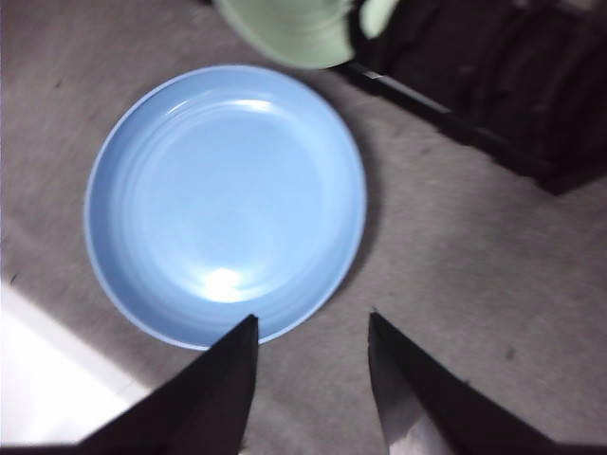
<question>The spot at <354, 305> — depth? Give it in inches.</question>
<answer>12.1 in</answer>
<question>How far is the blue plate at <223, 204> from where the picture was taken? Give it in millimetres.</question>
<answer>324 mm</answer>
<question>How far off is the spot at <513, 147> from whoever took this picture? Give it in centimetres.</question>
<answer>28.4 cm</answer>
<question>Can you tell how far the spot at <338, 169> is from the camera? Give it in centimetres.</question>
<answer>30.4 cm</answer>
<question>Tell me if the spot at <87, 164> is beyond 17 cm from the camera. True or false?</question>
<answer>True</answer>
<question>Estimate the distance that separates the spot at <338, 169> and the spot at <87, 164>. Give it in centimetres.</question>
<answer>20.2 cm</answer>
